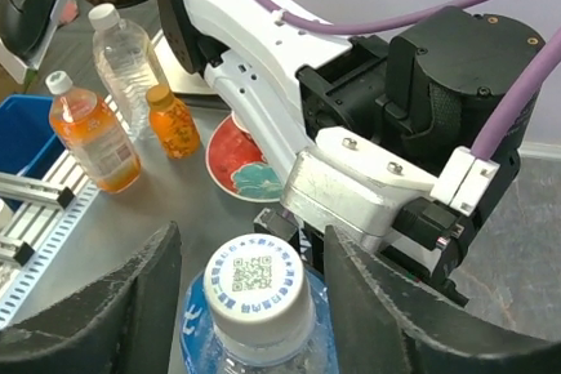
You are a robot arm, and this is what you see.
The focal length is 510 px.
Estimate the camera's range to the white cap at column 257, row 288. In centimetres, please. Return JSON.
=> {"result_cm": 13.9}
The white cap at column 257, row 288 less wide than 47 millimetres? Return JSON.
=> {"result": true}
